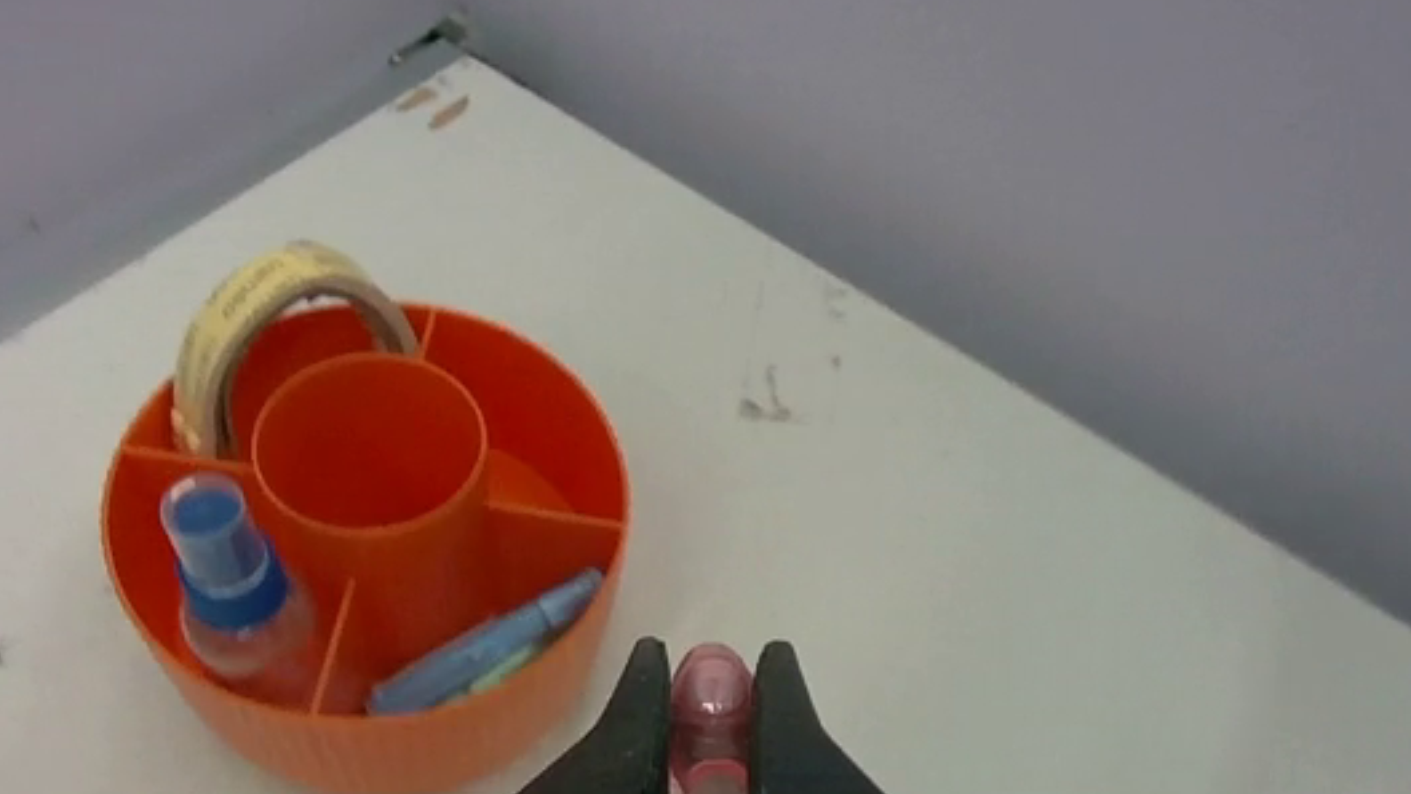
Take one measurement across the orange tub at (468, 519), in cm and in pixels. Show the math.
Real size ≈ 14.5 cm
Edges: (166, 670), (606, 423)
Size in pixels = sqrt((606 - 166)^2 + (670 - 423)^2) = 505 px
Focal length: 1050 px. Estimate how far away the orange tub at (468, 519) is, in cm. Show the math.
Depth = focal length * real size / size in pixels = 1050 * 14.5 / 505 = 30.1 cm
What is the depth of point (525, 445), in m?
0.373
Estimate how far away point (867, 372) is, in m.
0.501
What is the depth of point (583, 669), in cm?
33.6
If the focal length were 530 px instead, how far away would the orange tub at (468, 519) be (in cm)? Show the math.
Depth = focal length * real size / size in pixels = 530 * 14.5 / 505 = 15.2 cm
